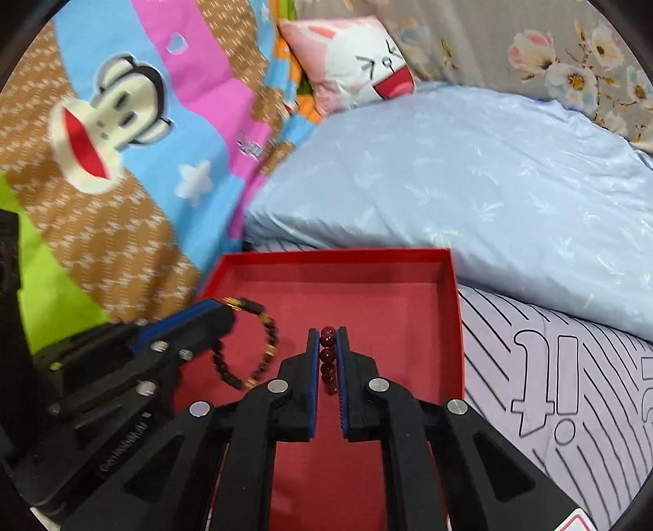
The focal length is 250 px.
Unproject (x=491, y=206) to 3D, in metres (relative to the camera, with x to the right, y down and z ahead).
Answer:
(0.189, -0.079, 0.240)

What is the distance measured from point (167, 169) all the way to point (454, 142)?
1.444 ft

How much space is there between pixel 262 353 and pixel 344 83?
0.65 meters

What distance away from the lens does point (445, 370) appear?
0.17 metres

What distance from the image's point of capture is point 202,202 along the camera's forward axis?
0.30m

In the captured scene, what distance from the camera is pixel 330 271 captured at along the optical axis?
9.93 inches

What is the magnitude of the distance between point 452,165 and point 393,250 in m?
0.20

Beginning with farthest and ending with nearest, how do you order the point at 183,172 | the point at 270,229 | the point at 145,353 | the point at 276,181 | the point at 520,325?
the point at 276,181, the point at 270,229, the point at 183,172, the point at 520,325, the point at 145,353

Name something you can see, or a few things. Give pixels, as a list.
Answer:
- striped sheet (551, 368)
- red bead bracelet (327, 355)

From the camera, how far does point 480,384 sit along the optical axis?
6.45 inches

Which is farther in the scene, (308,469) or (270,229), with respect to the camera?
(270,229)

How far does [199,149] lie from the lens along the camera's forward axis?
280 mm

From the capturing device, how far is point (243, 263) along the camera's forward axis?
10.72 inches

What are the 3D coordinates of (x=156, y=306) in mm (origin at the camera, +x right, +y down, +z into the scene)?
(-209, 38, 257)

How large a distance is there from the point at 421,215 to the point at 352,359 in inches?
8.11

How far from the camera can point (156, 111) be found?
0.25 meters

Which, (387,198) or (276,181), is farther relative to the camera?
(276,181)

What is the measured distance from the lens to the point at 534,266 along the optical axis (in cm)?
18.0
